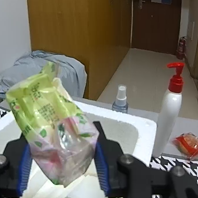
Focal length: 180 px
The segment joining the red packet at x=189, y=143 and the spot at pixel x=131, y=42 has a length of 3664 mm.
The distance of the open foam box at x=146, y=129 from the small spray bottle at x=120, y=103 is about 174 mm.
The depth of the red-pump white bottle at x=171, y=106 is 308 mm.
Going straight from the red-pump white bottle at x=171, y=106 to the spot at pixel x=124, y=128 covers 138 mm.
